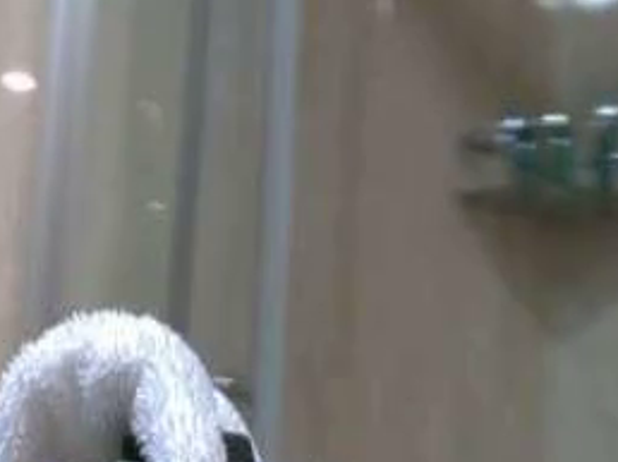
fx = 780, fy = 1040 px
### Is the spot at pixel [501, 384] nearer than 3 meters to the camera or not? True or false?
true

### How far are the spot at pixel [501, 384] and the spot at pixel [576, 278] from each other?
0.18 meters

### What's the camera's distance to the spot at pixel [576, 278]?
1.36 meters

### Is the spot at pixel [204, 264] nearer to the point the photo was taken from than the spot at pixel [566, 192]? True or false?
true

